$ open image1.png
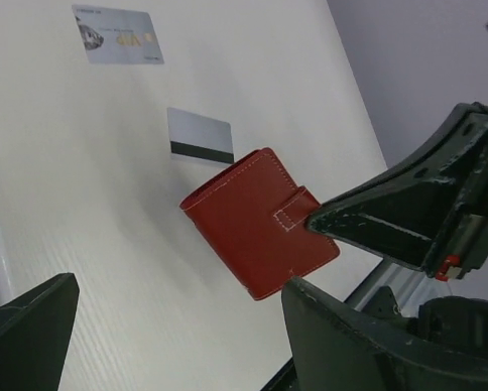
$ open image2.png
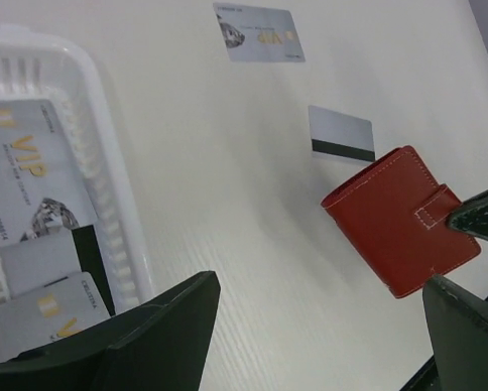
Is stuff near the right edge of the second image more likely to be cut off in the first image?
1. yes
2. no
2
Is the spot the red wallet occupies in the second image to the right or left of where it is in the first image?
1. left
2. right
2
